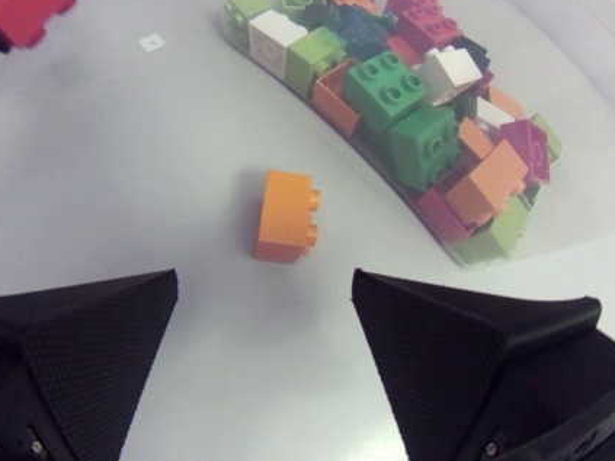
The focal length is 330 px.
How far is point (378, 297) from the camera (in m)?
0.09
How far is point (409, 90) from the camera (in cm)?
11.8
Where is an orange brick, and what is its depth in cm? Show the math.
Location: (288, 215)
Opposite edges: (259, 213), (312, 221)
Size in the image = √((312 - 259)² + (221 - 213)²) = 54 px
Actual size ≈ 2.2 cm
Distance from the camera = focal length · actual size / size in the image = 330 · 2.2 / 54 = 13.4 cm
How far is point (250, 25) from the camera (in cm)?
17.8
